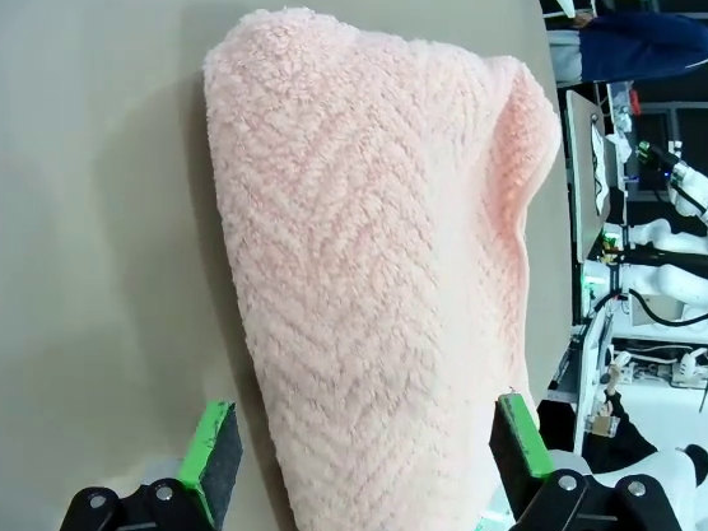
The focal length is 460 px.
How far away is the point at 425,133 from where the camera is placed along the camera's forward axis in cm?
15.1

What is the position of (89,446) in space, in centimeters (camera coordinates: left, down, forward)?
(8.3, 5.5, 12.0)

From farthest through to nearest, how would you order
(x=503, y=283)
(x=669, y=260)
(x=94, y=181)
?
1. (x=669, y=260)
2. (x=503, y=283)
3. (x=94, y=181)

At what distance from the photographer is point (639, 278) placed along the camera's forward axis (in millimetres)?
1455

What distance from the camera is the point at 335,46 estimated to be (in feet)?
0.429

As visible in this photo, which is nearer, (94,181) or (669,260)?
(94,181)

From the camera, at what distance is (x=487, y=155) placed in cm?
20.7

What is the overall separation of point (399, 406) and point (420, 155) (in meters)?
0.086

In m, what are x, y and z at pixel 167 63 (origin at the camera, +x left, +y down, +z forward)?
(0.065, -0.071, 0.142)

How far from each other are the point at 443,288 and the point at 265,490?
0.114 meters

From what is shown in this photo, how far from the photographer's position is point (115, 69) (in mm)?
126

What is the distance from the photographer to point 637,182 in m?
3.628

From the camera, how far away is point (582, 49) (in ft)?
4.666

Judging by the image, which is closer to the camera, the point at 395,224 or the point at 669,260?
the point at 395,224

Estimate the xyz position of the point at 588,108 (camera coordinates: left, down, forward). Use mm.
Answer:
(-972, -662, 1681)

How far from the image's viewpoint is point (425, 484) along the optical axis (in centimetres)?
16.9

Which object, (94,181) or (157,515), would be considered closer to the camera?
(157,515)

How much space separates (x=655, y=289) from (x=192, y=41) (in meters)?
1.709

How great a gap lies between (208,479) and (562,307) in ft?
2.178

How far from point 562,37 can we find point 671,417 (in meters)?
3.637

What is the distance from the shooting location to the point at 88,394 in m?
0.122

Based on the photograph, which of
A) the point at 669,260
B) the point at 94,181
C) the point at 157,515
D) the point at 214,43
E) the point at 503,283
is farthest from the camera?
the point at 669,260

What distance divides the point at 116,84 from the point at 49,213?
4.7 cm
